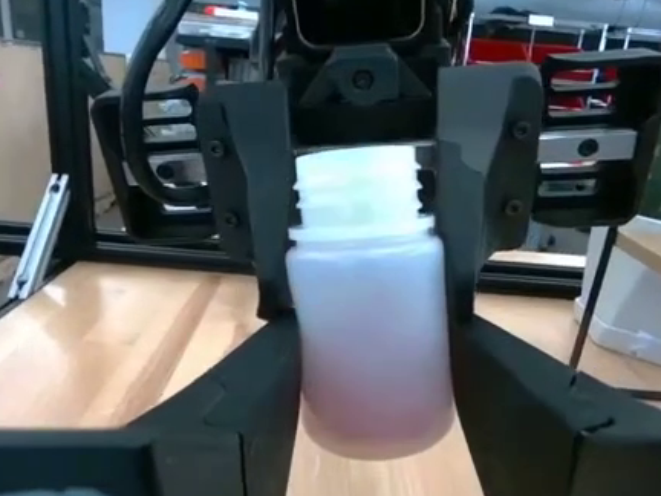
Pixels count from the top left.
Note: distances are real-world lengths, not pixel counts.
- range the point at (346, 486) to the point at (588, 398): 275 mm
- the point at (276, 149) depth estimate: 139 mm
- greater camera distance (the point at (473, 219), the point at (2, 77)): the point at (2, 77)
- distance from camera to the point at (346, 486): 308 mm
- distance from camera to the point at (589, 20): 4126 mm
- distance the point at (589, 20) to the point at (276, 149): 4914 mm
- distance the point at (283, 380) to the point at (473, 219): 57 mm
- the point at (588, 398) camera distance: 66 mm
